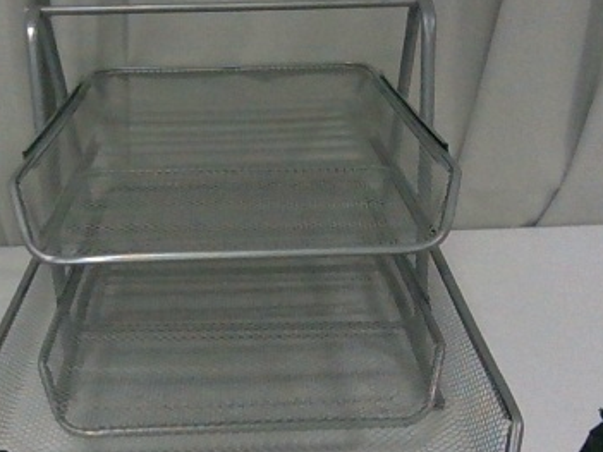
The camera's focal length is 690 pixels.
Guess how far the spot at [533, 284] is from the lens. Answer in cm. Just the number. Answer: 70.0
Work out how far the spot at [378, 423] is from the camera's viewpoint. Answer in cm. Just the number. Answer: 43.6
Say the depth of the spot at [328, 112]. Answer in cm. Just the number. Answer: 70.4
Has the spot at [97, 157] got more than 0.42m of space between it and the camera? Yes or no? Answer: Yes.
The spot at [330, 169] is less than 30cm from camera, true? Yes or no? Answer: No.
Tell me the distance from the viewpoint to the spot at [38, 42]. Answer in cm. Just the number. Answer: 52.9
